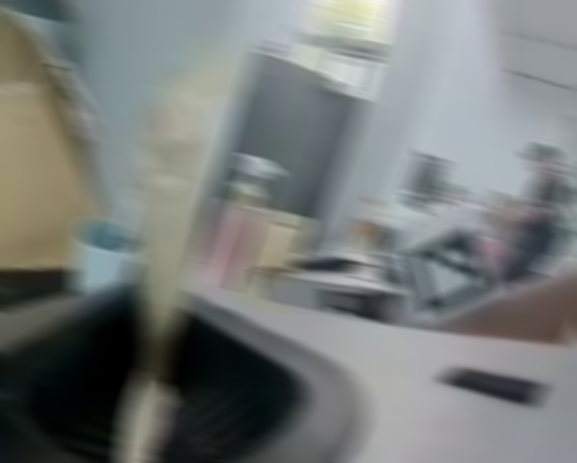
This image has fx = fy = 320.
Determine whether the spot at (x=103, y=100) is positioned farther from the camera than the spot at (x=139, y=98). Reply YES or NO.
YES

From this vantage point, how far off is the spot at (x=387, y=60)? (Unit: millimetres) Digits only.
1352

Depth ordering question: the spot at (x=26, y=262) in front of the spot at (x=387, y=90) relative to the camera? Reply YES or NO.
YES

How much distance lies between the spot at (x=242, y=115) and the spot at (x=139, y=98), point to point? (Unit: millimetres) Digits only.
375

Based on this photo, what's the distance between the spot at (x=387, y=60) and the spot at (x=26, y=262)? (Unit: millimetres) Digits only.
1508

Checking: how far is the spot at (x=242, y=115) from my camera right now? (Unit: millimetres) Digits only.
993

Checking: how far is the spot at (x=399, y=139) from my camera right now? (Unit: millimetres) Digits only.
1389

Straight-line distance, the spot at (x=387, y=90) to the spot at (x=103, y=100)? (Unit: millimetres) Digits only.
1261

